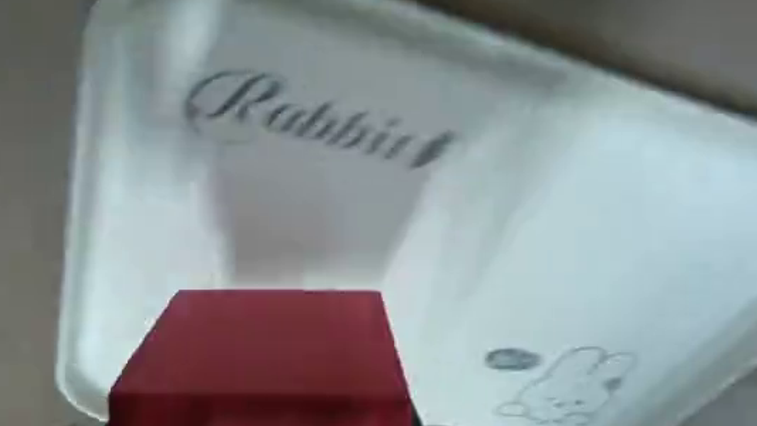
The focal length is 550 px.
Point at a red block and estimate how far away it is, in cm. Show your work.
Location: (261, 403)
Edges: (111, 418), (410, 418)
Size in pixels = 410 - 111 = 299 px
Real size ~ 5.8 cm
Distance = focal length * real size / size in pixels = 550 * 5.8 / 299 = 10.7 cm
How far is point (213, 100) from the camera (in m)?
0.173
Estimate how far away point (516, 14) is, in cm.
16.3
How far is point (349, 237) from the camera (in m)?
0.210
